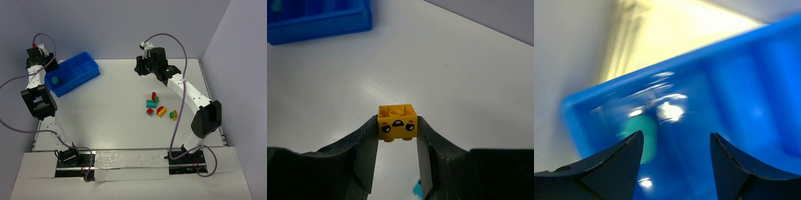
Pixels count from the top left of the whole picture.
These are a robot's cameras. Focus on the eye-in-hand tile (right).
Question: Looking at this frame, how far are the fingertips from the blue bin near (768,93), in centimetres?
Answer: 19.5

